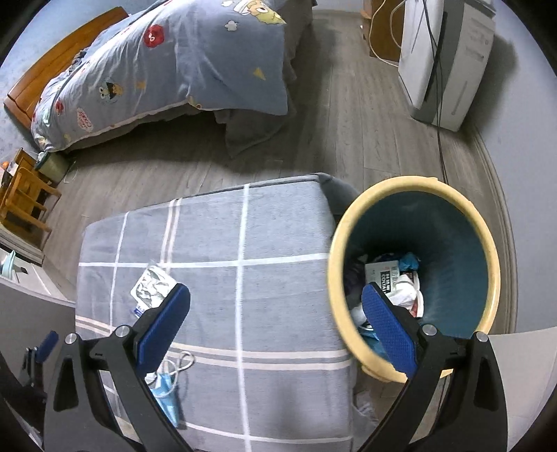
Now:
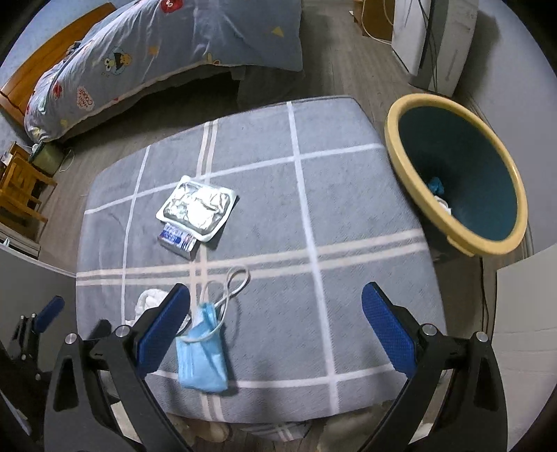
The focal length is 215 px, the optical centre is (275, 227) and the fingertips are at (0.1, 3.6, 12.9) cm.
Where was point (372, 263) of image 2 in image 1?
[286, 371]
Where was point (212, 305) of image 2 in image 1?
[169, 374]
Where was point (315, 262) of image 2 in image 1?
[241, 362]
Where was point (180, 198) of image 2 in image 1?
[146, 284]
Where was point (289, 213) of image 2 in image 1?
[226, 318]
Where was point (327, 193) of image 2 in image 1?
[259, 305]
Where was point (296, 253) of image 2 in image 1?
[228, 352]
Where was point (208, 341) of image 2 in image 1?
[164, 398]
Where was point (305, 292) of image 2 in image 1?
[232, 380]
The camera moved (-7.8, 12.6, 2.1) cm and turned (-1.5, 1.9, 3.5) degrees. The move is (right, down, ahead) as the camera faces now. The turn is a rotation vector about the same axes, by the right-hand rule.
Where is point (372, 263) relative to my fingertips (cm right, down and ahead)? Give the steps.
In image 1: (286, 371)
Lens distortion: too large to triangulate
Depth by eye ~ 19.1 cm
Right of the camera ~ 9.4 cm
Down from the camera ~ 3.5 cm
From the fingertips = (right, down, depth) - fingertips = (9.4, 3.5, 19.1) - (0.1, 3.6, 12.9) = (9.3, -0.1, 6.2) cm
Between the fingers? no
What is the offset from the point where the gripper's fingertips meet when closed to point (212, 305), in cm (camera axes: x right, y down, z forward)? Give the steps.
In image 1: (169, 374)
Lens distortion: too large to triangulate
Depth by eye ~ 19.1 cm
Right of the camera ~ -6.0 cm
Down from the camera ~ 7.6 cm
From the fingertips = (right, down, depth) - fingertips = (-6.0, 7.6, 19.1) - (0.1, 3.6, 12.9) = (-6.1, 4.0, 6.2) cm
Between the fingers? no
